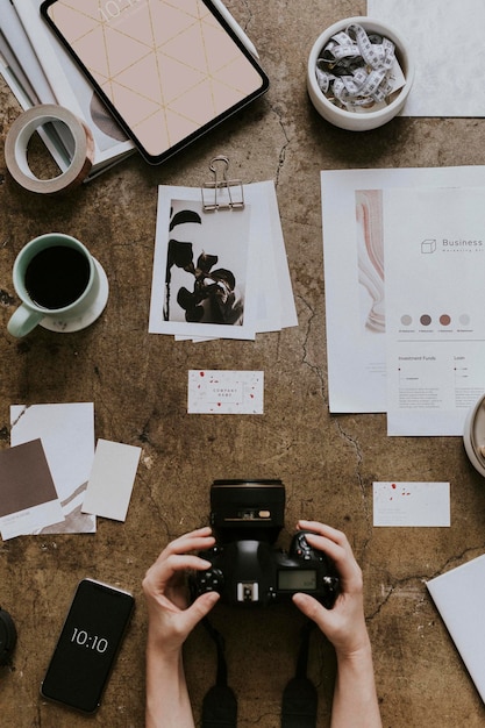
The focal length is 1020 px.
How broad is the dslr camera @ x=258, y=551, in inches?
Around 5.1 in, I'd say.

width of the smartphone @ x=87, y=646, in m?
Something like 0.064 m.

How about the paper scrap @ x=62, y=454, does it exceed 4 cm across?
yes

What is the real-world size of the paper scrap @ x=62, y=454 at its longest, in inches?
around 5.9 in

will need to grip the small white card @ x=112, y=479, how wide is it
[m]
0.049 m, roughly.

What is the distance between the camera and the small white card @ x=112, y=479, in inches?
It's 44.6 in away.

